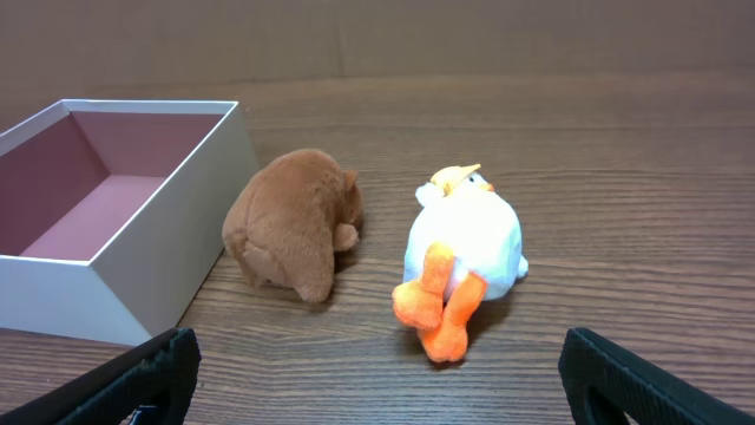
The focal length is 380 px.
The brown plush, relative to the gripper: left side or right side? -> left
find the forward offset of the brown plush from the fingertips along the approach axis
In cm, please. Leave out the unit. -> 15.7
